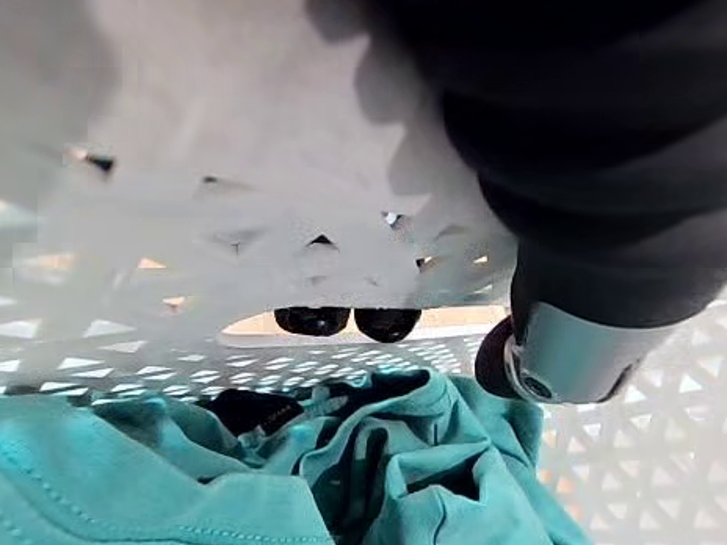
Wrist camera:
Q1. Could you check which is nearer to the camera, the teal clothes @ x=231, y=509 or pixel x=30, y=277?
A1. Pixel x=30, y=277.

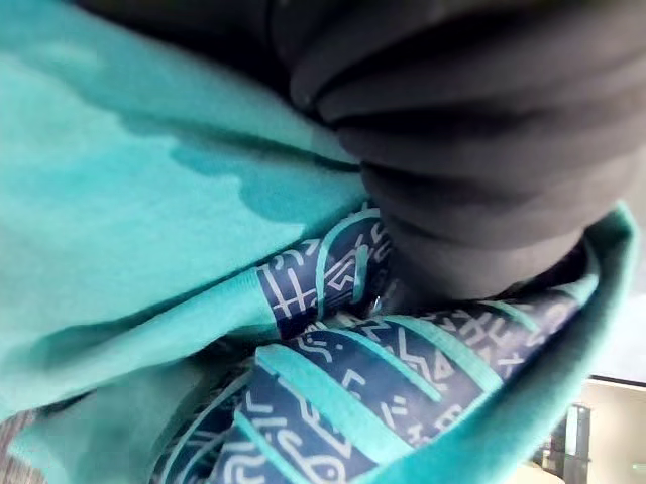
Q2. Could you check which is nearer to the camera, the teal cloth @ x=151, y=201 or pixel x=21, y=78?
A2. Pixel x=21, y=78.

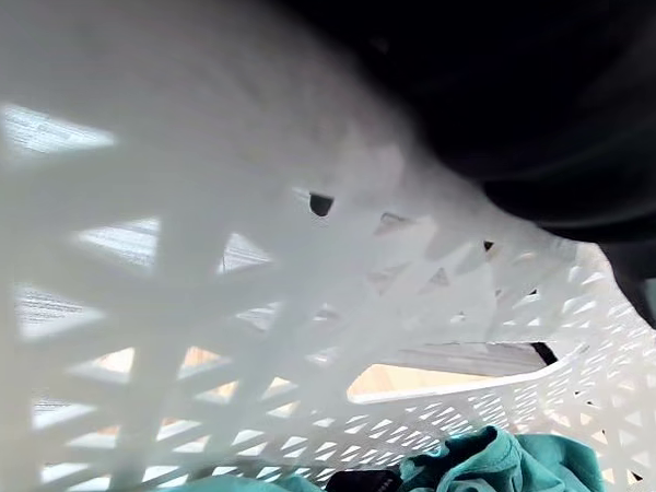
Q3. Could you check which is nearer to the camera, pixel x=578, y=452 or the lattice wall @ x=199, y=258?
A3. The lattice wall @ x=199, y=258.

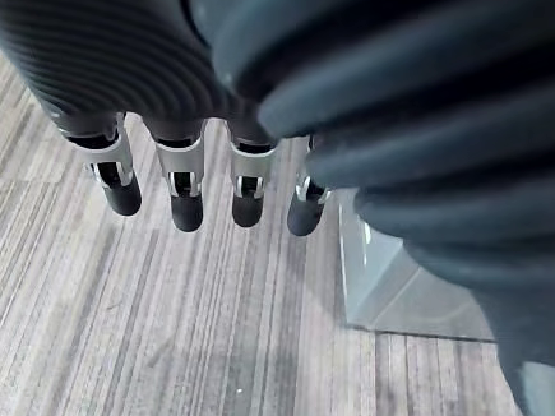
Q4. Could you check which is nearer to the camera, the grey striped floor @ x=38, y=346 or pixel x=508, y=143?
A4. Pixel x=508, y=143.

